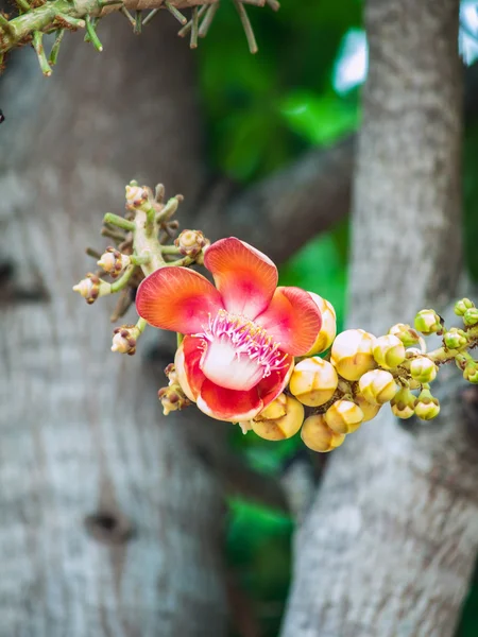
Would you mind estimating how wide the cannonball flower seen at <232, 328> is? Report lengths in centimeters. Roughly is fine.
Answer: 8 cm
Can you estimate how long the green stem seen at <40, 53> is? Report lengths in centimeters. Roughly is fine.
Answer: 2 cm
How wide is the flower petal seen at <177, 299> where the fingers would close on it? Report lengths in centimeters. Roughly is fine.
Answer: 3 cm
